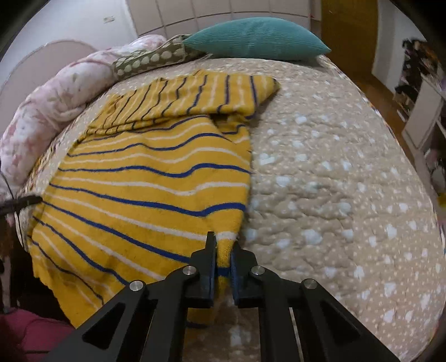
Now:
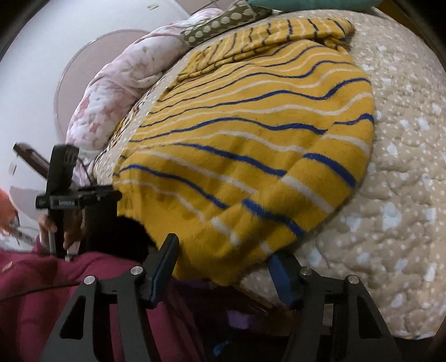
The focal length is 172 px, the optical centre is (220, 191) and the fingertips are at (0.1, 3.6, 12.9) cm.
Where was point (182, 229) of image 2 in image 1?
[85, 312]
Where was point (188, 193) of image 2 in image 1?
[84, 288]
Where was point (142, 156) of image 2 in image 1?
[45, 244]
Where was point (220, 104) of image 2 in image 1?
[105, 197]
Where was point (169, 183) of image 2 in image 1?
[69, 276]
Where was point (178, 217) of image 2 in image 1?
[81, 302]
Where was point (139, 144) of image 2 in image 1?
[47, 208]
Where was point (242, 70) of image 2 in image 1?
[133, 152]
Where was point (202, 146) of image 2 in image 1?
[87, 256]
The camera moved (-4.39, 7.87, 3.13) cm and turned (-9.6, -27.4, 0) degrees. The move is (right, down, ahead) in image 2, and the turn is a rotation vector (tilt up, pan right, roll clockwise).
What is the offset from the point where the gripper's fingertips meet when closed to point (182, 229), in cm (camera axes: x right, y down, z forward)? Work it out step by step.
In image 1: (85, 312)
Lens distortion: too large to triangulate
Depth ≈ 15.0 cm
Right of the camera = (x − centre x) × depth ÷ focal length = (182 − 220) × 15.0 ÷ 172 = -3.3 cm
Down from the camera = (y − centre y) × depth ÷ focal length = (229 − 191) × 15.0 ÷ 172 = 3.3 cm
Offset = (right, down, depth) − fingertips = (-3.3, 3.3, 15.0) − (0.1, 3.6, 12.9) = (-3.4, -0.3, 2.1) cm
Between the fingers? no
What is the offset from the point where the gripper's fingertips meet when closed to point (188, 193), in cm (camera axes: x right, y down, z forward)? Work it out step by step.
In image 1: (84, 288)
Lens distortion: too large to triangulate
Depth ≈ 15.9 cm
Right of the camera = (x − centre x) × depth ÷ focal length = (188 − 220) × 15.9 ÷ 172 = -3.0 cm
Down from the camera = (y − centre y) × depth ÷ focal length = (193 − 191) × 15.9 ÷ 172 = 0.2 cm
Offset = (right, down, depth) − fingertips = (-3.0, 0.2, 15.9) − (0.1, 3.6, 12.9) = (-3.1, -3.4, 3.0) cm
Between the fingers? no
